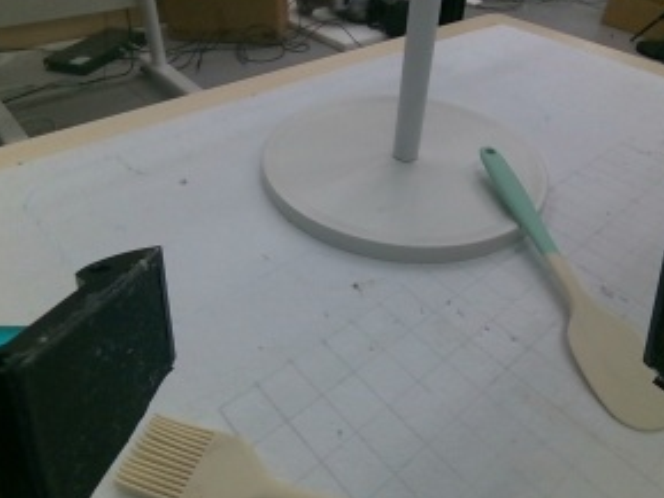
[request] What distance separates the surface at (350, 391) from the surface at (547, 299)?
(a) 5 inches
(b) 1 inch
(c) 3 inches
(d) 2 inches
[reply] a
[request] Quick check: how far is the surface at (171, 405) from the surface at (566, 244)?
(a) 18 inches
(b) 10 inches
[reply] b
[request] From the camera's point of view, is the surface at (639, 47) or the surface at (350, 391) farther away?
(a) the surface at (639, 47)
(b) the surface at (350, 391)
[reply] a
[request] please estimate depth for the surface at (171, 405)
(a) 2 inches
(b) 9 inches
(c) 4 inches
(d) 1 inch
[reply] b
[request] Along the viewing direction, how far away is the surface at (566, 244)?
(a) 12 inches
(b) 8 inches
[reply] a
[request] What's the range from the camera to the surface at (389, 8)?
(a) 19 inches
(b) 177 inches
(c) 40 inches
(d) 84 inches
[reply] d
